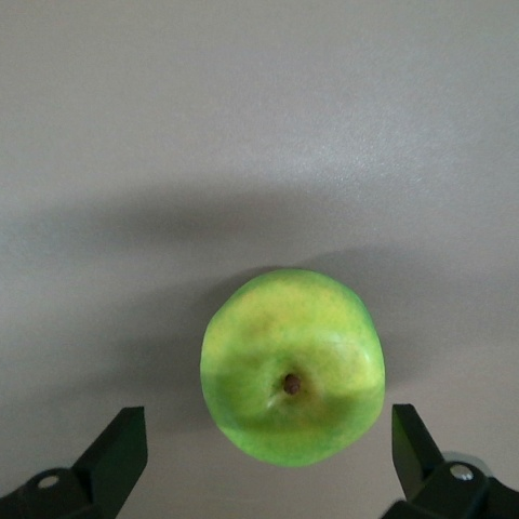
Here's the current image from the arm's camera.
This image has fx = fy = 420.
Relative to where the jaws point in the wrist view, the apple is eighteen millimetres up.
